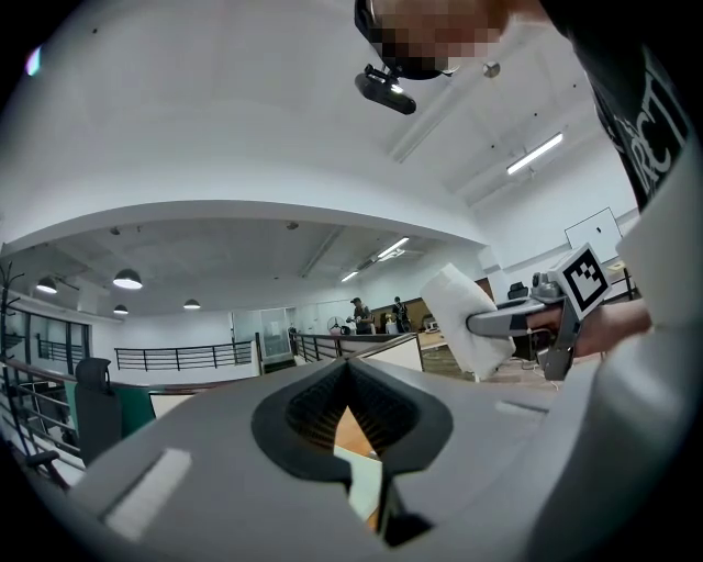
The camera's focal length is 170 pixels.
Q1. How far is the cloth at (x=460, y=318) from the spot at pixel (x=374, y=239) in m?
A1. Approx. 4.59 m

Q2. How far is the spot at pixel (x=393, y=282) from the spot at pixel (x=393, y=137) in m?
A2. Approx. 4.22 m

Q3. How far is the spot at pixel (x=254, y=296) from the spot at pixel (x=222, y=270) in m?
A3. Approx. 1.28 m

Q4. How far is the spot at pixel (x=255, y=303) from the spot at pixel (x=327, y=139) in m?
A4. Approx. 4.93 m

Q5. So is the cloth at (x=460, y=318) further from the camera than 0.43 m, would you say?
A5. No

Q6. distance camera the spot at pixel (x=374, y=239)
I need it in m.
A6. Approx. 4.61 m

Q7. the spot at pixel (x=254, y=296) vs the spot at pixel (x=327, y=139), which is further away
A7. The spot at pixel (x=254, y=296)

